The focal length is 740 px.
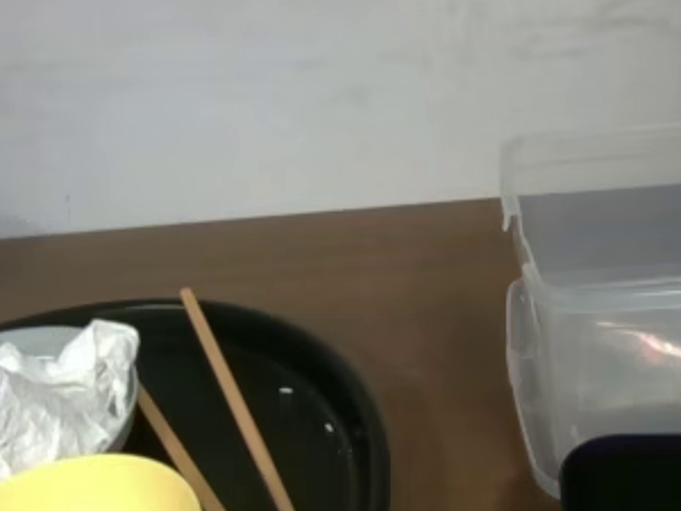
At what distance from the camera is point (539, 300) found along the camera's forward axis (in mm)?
264

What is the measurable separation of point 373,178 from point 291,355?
0.775 ft

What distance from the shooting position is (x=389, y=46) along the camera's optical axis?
569 millimetres

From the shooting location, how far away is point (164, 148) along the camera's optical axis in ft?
2.08

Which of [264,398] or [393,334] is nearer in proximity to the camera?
[264,398]

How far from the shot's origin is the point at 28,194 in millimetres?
669

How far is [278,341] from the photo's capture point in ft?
1.42

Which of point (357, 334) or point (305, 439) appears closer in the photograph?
point (305, 439)

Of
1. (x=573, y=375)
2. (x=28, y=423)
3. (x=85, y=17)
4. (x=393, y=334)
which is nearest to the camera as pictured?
(x=573, y=375)

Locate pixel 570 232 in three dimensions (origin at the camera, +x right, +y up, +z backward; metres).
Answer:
(0.137, 0.013, -0.427)

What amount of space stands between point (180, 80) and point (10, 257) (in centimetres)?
21.4

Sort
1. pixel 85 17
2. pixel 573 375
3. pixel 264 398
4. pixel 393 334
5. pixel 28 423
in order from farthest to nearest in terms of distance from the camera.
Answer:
1. pixel 85 17
2. pixel 393 334
3. pixel 264 398
4. pixel 28 423
5. pixel 573 375

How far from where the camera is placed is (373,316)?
1.549 feet

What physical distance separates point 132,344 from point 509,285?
0.23 m

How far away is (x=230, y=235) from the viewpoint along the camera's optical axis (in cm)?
62.3

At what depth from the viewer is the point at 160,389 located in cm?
43.0

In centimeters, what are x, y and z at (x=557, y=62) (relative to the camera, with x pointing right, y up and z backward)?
(16.6, 14.7, -55.6)

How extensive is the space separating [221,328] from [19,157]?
30.5cm

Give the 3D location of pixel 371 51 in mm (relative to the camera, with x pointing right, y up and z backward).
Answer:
(25, 156, -573)

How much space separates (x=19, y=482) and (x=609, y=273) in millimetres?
332

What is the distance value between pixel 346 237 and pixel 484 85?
160mm

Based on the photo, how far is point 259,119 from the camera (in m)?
0.61
